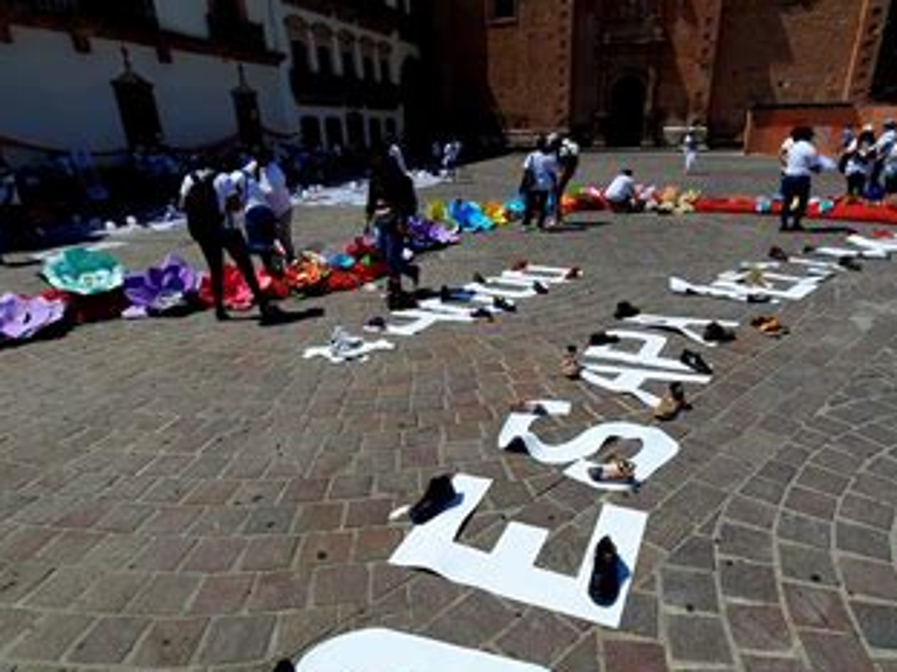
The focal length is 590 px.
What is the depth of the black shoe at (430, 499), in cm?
314.3
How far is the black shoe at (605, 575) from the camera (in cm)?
259.6
